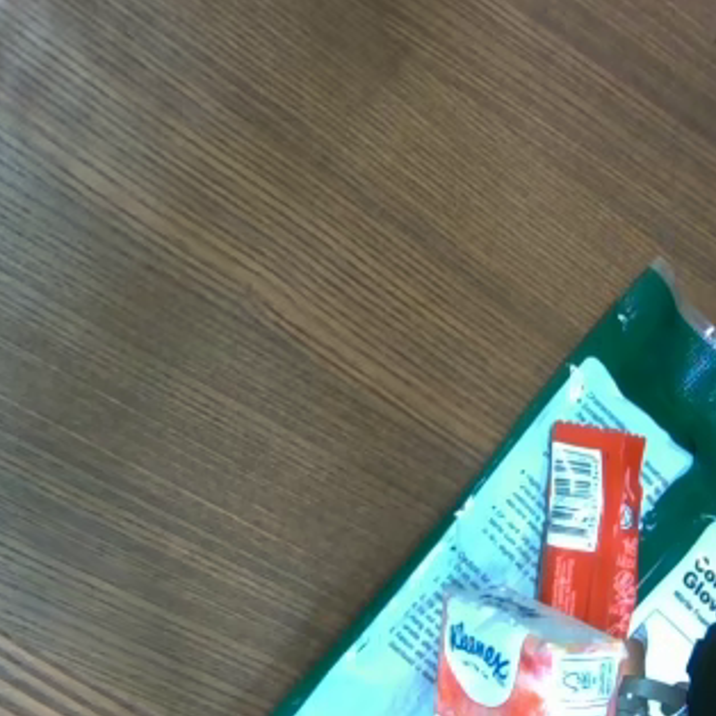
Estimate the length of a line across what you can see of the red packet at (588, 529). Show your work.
Actual size ≈ 2.8 cm
Edges: (549, 526), (637, 533)
Apparent size = √((637 − 549)² + (533 − 526)²) = 88 px
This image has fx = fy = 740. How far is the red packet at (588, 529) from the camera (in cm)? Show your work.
Depth = focal length × actual size ÷ apparent size = 740 × 2.8 ÷ 88 = 23.5 cm
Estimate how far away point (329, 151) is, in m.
0.234
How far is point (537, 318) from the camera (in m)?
0.250
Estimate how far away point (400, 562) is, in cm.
24.2
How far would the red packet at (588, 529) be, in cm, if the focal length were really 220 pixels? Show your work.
Depth = focal length × actual size ÷ apparent size = 220 × 2.8 ÷ 88 = 7.0 cm
